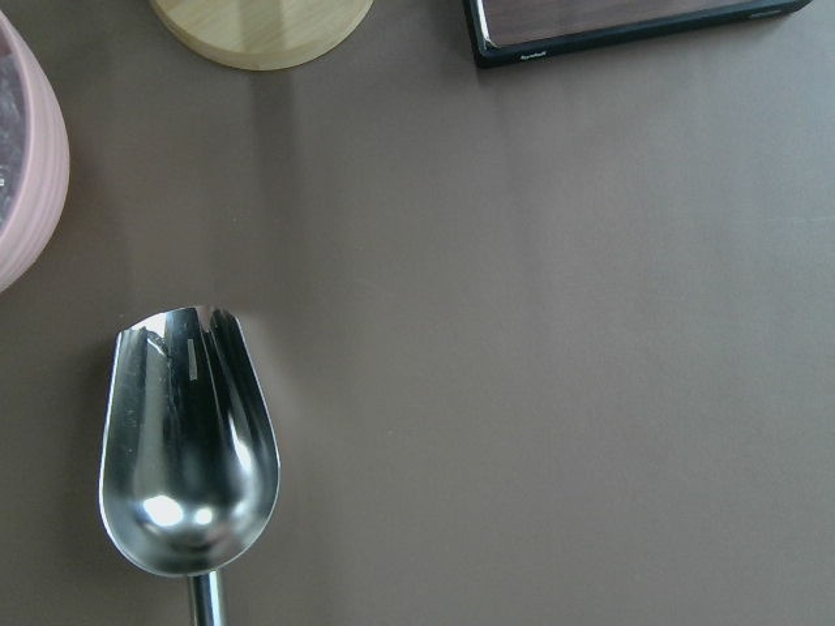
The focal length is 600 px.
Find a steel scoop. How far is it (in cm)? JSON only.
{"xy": [189, 445], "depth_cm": 33.9}
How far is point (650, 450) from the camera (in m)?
0.366
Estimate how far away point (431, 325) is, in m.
0.367
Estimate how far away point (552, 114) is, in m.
0.373
